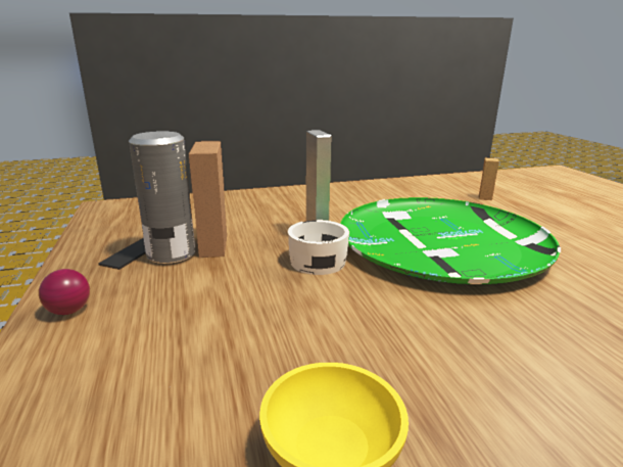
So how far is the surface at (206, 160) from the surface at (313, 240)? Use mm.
146 millimeters
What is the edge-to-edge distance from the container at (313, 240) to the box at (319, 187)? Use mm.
16 millimeters
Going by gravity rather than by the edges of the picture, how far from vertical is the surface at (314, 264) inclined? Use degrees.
5 deg
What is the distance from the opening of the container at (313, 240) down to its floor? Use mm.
33 millimeters
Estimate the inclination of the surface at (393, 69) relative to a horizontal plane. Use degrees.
90 deg
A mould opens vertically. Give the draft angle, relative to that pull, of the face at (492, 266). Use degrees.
90 deg
